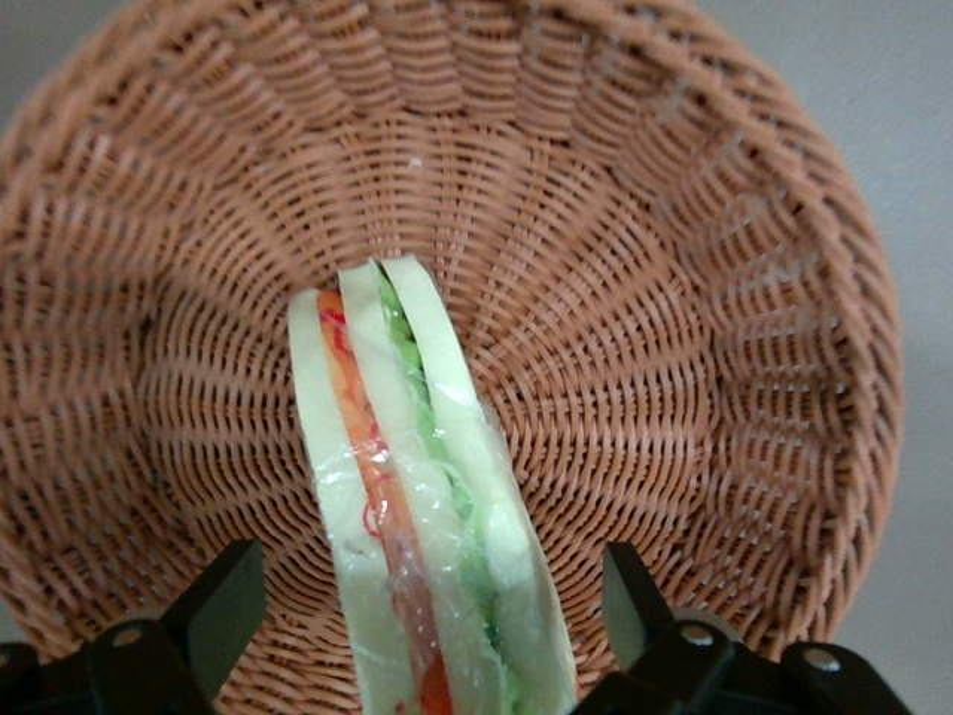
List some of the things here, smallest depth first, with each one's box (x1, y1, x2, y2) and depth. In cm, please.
1. wrapped sandwich: [289, 258, 575, 715], 13.8 cm
2. brown wicker basket: [0, 0, 902, 714], 20.5 cm

